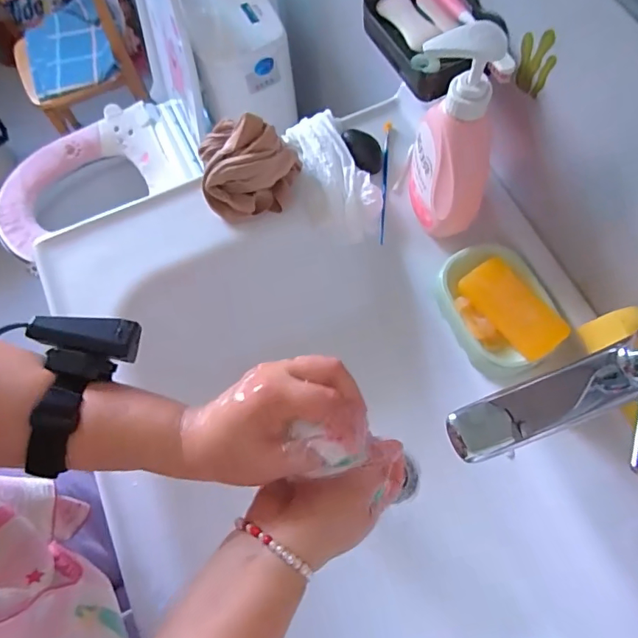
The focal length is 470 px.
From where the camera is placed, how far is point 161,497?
0.460m

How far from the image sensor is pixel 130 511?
1.452ft

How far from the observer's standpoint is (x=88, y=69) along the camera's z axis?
1.445 m

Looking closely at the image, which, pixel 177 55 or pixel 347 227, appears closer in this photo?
pixel 347 227

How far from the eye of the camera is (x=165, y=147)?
117.5 cm

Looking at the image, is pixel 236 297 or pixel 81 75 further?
pixel 81 75

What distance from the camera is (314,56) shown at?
131.2cm

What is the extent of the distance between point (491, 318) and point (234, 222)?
296 mm

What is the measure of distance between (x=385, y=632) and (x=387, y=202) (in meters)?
0.493

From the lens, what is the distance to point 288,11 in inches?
48.63

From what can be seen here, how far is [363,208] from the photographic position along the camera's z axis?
1.733 ft

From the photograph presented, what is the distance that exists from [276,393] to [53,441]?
0.150 metres

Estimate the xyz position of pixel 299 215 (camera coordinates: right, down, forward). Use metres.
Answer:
(-0.022, -0.118, 0.539)

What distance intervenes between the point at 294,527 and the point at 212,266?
1.042 ft

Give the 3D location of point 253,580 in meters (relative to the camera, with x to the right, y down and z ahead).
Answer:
(-0.041, 0.164, 0.296)

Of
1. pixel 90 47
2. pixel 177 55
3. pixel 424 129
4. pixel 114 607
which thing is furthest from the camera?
pixel 90 47

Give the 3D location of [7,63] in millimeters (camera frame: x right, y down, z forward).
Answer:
(-1311, -1075, 1991)

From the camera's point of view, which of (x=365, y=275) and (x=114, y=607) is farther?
(x=365, y=275)

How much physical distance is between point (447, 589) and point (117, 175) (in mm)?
1159

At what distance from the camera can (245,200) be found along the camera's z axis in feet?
1.734

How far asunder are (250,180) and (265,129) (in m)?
0.055

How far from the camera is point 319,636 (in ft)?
1.830

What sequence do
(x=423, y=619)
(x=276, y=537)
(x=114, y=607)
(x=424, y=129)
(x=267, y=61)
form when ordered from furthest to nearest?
(x=267, y=61) > (x=423, y=619) > (x=424, y=129) > (x=114, y=607) > (x=276, y=537)
